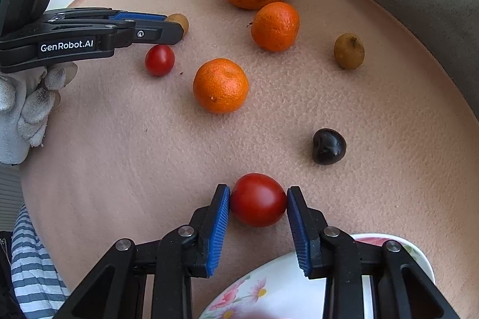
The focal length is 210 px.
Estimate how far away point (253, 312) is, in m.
0.097
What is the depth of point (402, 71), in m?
0.160
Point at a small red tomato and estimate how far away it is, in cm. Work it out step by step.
Position in the image: (258, 199)
Endpoints: (233, 188), (283, 213)
Size in pixels = √((283 - 233)² + (213 - 188)²) = 56 px
True size ≈ 3.2 cm
Distance from the camera = focal length · true size / size in pixels = 210 · 3.2 / 56 = 12.0 cm
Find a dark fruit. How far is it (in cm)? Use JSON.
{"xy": [329, 143], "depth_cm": 12.6}
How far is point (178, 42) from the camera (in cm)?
16.6
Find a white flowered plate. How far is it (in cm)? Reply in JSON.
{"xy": [275, 290], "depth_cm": 10.1}
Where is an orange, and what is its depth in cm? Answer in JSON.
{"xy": [220, 83], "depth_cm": 12.1}
